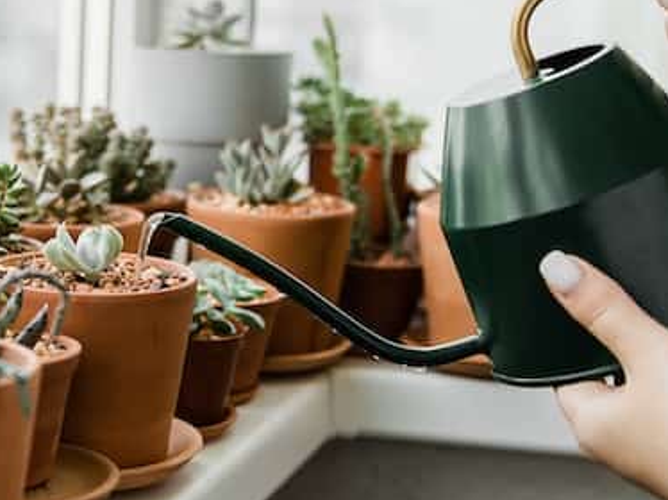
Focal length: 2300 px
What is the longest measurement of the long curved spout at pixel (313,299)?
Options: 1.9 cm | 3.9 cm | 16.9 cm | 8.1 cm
16.9 cm
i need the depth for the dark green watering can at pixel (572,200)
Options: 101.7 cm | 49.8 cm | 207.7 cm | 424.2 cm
101.7 cm
